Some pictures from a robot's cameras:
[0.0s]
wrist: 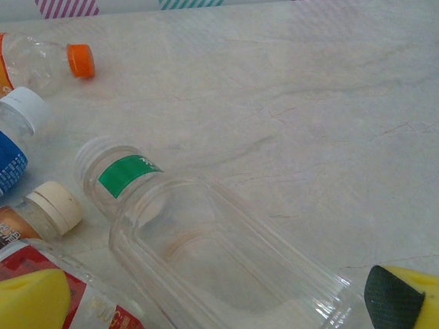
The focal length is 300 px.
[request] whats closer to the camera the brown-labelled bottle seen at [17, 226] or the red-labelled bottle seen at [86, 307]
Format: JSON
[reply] {"result": "red-labelled bottle"}
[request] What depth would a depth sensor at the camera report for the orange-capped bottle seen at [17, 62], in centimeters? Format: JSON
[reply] {"result_cm": 26.7}
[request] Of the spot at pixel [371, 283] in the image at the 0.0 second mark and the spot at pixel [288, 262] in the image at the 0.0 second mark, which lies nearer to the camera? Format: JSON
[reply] {"result": "spot at pixel [371, 283] in the image at the 0.0 second mark"}
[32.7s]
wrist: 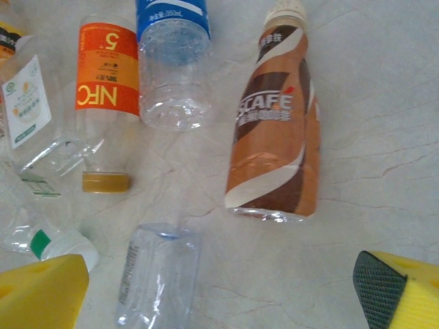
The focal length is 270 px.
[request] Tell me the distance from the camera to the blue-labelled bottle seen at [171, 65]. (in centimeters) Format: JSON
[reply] {"result_cm": 22.6}
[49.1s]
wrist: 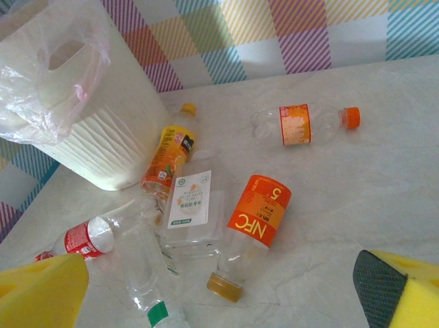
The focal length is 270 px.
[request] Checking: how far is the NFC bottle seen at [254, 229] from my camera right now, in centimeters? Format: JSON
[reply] {"result_cm": 31.0}
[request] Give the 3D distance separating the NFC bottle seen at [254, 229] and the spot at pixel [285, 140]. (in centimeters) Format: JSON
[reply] {"result_cm": 15.8}
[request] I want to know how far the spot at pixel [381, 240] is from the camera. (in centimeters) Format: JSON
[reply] {"result_cm": 29.9}
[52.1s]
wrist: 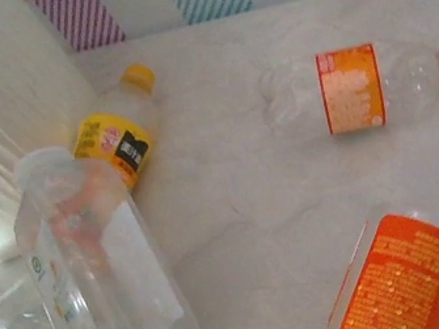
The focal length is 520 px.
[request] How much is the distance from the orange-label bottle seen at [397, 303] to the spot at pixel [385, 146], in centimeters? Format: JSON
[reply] {"result_cm": 16.6}
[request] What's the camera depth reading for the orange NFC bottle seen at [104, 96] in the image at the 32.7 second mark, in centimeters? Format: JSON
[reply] {"result_cm": 23.0}
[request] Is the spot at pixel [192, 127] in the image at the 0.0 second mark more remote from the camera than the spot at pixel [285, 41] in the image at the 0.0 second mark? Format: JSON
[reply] {"result": false}
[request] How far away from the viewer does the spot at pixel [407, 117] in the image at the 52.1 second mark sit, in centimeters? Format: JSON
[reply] {"result_cm": 37.1}
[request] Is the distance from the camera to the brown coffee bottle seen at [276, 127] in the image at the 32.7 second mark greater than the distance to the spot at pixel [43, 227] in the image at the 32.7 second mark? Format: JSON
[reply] {"result": false}
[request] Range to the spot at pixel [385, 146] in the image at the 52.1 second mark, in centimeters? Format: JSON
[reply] {"result_cm": 37.1}
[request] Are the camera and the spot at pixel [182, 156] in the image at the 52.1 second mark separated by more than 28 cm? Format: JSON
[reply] {"result": true}
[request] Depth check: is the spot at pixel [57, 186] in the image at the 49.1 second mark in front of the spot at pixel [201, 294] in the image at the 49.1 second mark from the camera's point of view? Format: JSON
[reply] {"result": false}
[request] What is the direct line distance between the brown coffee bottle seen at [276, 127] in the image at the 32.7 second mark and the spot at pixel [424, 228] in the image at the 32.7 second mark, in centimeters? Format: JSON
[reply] {"result_cm": 11.7}
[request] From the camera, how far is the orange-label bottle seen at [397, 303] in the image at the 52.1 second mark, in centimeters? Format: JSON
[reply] {"result_cm": 22.9}
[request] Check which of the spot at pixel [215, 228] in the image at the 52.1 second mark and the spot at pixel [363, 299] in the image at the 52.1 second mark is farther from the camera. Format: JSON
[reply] {"result": "spot at pixel [215, 228] in the image at the 52.1 second mark"}
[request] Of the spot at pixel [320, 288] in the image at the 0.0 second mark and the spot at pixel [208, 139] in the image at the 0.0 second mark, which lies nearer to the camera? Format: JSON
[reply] {"result": "spot at pixel [320, 288] in the image at the 0.0 second mark"}
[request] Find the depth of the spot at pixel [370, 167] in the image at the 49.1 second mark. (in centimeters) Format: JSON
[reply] {"result_cm": 35.6}
